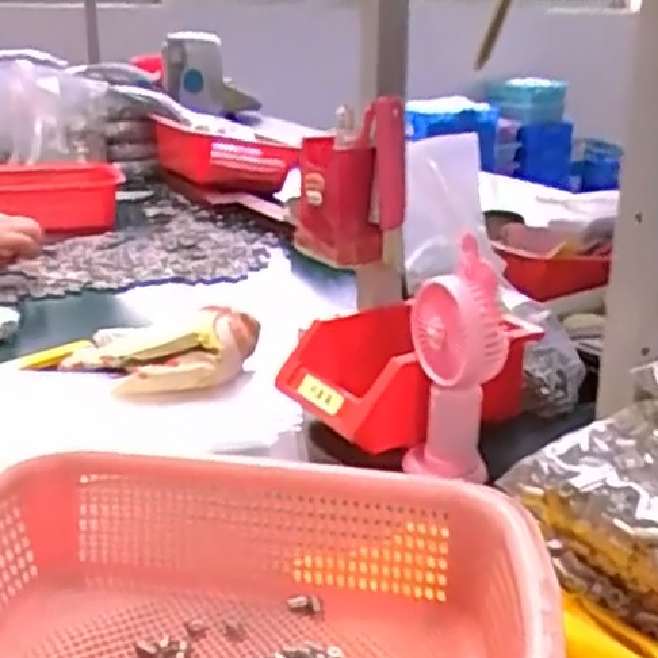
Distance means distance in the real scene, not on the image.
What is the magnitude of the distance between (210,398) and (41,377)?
6.00 inches

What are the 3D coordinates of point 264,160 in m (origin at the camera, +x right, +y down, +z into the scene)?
(-0.116, -0.304, 1.670)

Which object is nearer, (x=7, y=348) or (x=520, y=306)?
(x=520, y=306)

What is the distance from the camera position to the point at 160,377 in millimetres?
762

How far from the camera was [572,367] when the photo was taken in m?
0.796

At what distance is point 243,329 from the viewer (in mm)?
826

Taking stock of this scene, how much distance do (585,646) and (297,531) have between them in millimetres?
161

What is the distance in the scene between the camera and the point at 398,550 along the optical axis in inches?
19.74

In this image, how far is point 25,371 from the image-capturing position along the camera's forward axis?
0.823 meters

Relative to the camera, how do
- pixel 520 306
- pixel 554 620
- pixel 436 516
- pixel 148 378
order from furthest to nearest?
pixel 520 306, pixel 148 378, pixel 436 516, pixel 554 620

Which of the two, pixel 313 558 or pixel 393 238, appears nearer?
pixel 313 558

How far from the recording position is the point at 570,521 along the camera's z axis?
48.7cm

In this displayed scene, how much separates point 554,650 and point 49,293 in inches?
34.70

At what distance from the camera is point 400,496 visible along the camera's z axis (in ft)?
1.623

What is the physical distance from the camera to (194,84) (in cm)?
227.0

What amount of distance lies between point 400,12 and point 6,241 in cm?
58.1

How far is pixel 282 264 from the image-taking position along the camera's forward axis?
4.386 ft

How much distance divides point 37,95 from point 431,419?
1.350 m

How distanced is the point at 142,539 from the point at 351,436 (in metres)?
0.197

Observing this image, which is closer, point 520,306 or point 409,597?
point 409,597

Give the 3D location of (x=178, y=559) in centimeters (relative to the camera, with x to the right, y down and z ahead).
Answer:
(-8.5, 13.1, 52.9)

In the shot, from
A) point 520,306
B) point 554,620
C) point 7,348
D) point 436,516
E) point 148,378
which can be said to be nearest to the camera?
point 554,620

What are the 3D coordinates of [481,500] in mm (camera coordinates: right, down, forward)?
(78, 87, 474)
